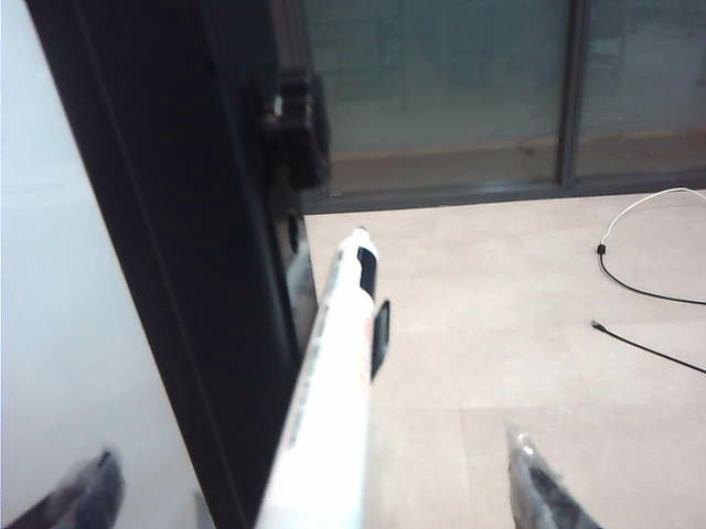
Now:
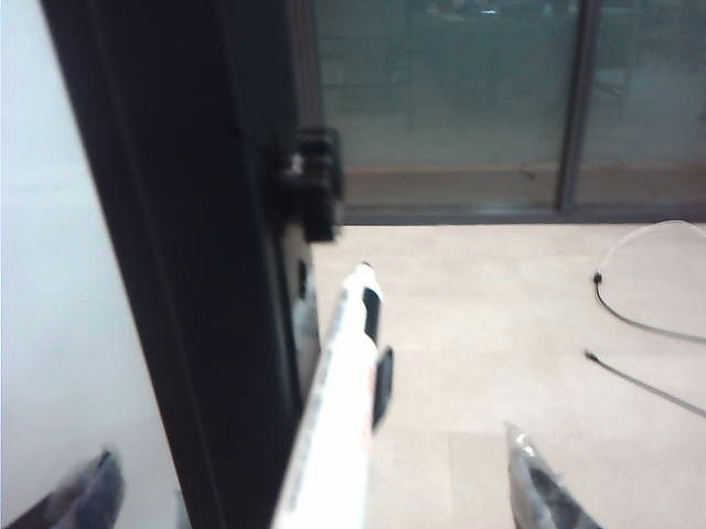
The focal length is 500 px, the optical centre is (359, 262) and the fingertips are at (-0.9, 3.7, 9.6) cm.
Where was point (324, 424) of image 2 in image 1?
[323, 368]
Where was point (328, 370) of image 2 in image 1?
[325, 323]
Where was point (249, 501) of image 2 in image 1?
[256, 454]
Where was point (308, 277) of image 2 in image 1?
[299, 232]
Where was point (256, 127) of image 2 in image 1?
[233, 67]
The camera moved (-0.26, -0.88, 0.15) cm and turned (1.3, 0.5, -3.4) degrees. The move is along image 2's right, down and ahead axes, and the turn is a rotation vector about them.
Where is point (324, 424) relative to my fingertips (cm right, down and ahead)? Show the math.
Match in image 1: (323, 368)
Lens distortion: small
With the camera's turn undone = (323, 368) rotated by (-1.3, -0.5, 3.4) degrees = (312, 378)
Parallax in y = 378 - 424 = -46 px
Pixels from centre = 378 - 262 = 116 px
Depth = (focal length * move down - pixels from centre * move ahead) / parallax = (500 * (-0.88) - 116 * 0.15) / (-46) = (-440 - 17.4) / (-46) = -457.4 / (-46) = 9.9 cm
Right of the camera = (x - centre x) * depth / focal length = (324 - 359) * 9.9 / 500 = -0.7 cm
Down from the camera = (y - centre y) * depth / focal length = (424 - 262) * 9.9 / 500 = 3.2 cm
From the fingertips = (right, down, depth) - fingertips = (-0.7, 3.2, 9.9) - (-0.9, 3.7, 9.6) = (0.2, -0.5, 0.3) cm
Between the fingers? maybe
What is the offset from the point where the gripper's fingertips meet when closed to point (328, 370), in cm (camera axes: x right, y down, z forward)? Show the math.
Match in image 1: (325, 323)
Lens distortion: small
With the camera's turn undone = (325, 323) rotated by (-1.3, -0.5, 3.4) degrees = (317, 332)
Parallax in y = 332 - 370 = -38 px
Pixels from centre = 332 - 262 = 70 px
Depth = (focal length * move down - pixels from centre * move ahead) / parallax = (500 * (-0.88) - 70 * 0.15) / (-38) = (-440 - 10.5) / (-38) = -450.5 / (-38) = 11.9 cm
Right of the camera = (x - centre x) * depth / focal length = (328 - 359) * 11.9 / 500 = -0.7 cm
Down from the camera = (y - centre y) * depth / focal length = (370 - 262) * 11.9 / 500 = 2.6 cm
From the fingertips = (right, down, depth) - fingertips = (-0.7, 2.6, 11.9) - (-0.9, 3.7, 9.6) = (0.2, -1.1, 2.3) cm
Between the fingers? no
